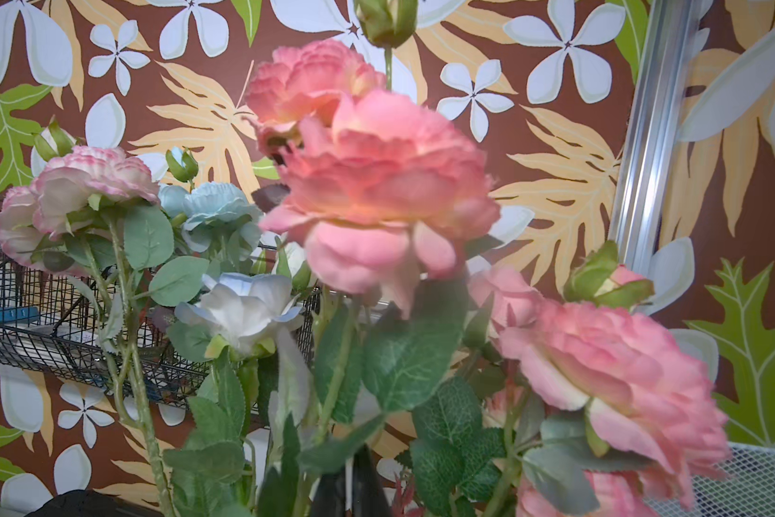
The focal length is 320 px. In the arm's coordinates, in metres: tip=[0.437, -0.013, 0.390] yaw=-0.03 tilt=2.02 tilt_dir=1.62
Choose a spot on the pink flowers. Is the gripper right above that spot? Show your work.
Pink flowers: at (380, 195)
Spot straight below the gripper: (348, 462)
Offset right in the picture: about -0.003 m
Offset up in the picture: about -0.019 m (measured in the arm's xy plane; from this camera angle, the point appears above the landing spot)
Picture right, in the arm's axes = (cos(yaw), sin(yaw)) = (cos(-0.03), sin(-0.03)) = (1.000, -0.030)
Picture up, in the arm's axes = (-sin(yaw), cos(yaw)) = (0.030, 1.000)
Move = offset right * picture right + offset up * picture up = -0.003 * (1.000, -0.030) + (-0.019) * (0.030, 1.000) = (-0.004, -0.019) m
Goal = tip + move = (0.437, -0.013) + (-0.004, -0.019) = (0.433, -0.032) m
Length of the move = sqrt((-0.004)^2 + (-0.019)^2) = 0.019 m
Lined up (within 0.02 m)? 0.019 < 0.02, so yes
